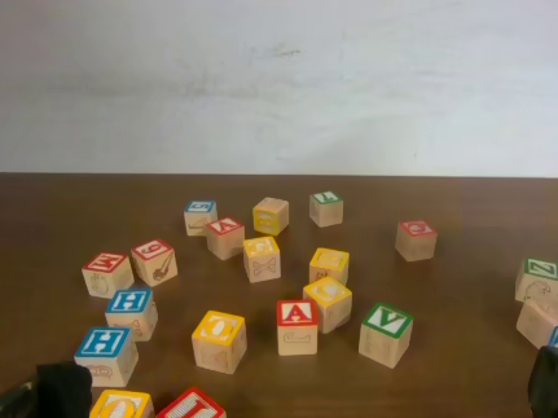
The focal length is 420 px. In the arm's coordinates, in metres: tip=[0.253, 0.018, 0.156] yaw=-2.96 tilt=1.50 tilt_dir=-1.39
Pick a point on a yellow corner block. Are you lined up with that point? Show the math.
Yellow corner block: at (119, 407)
Where the gripper would land if it went straight down: below the picture
Offset right in the picture ≈ -0.104 m
Offset up in the picture ≈ 0.097 m
Picture right, in the arm's axes = (cos(yaw), sin(yaw)) = (cos(-2.96), sin(-2.96)) = (-0.984, -0.181)
Picture up, in the arm's axes = (-sin(yaw), cos(yaw)) = (0.181, -0.984)
Move = offset right × picture right + offset up × picture up = -0.104 × (-0.984, -0.181) + 0.097 × (0.181, -0.984) = (0.120, -0.077) m
Goal = tip + move = (0.253, 0.018) + (0.120, -0.077) = (0.373, -0.059) m
Distance to move = √(0.120² + (-0.077)²) = 0.143 m
Lined up (within 0.02 m)? 0.143 ≥ 0.02, so no
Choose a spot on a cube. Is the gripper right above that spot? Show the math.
Cube: at (387, 324)
Where the gripper would land if it went straight down: below the picture
Offset right in the picture ≈ 0.067 m
Offset up in the picture ≈ 0.168 m
Picture right, in the arm's axes = (cos(yaw), sin(yaw)) = (cos(-2.96), sin(-2.96)) = (-0.984, -0.181)
Picture up, in the arm's axes = (-sin(yaw), cos(yaw)) = (0.181, -0.984)
Move = offset right × picture right + offset up × picture up = 0.067 × (-0.984, -0.181) + 0.168 × (0.181, -0.984) = (-0.036, -0.177) m
Goal = tip + move = (0.253, 0.018) + (-0.036, -0.177) = (0.217, -0.159) m
Distance to move = √((-0.036)² + (-0.177)²) = 0.181 m
Lined up (within 0.02 m)? 0.181 ≥ 0.02, so no
